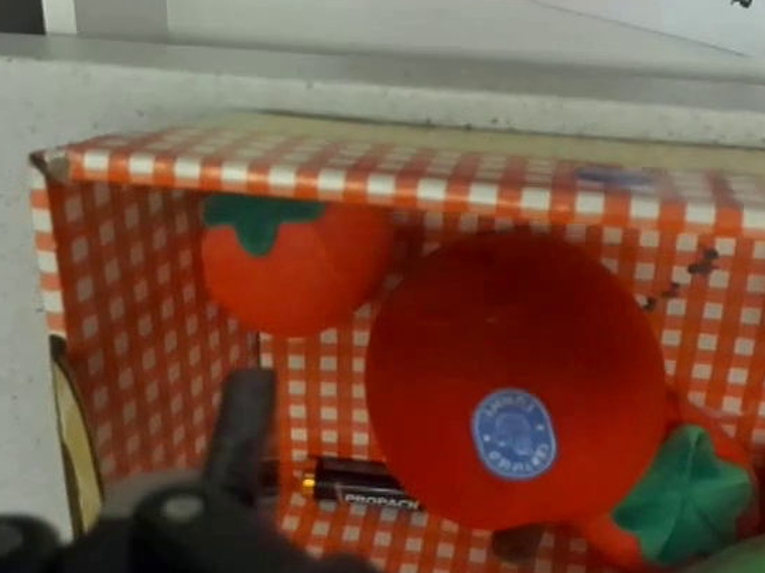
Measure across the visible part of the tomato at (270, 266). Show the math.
Actual size ≈ 5.3 cm
Opposite edges: (199, 261), (388, 275)
Size in the image = √((388 - 199)² + (275 - 261)²) = 190 px
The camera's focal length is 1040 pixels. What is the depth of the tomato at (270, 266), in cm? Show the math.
Depth = focal length × actual size / size in the image = 1040 × 5.3 / 190 = 29.0 cm
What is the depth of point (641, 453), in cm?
26.7
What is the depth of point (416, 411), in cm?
26.5
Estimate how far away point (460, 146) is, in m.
0.269
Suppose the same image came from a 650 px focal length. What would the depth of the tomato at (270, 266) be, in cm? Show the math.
Depth = focal length × actual size / size in the image = 650 × 5.3 / 190 = 18.1 cm
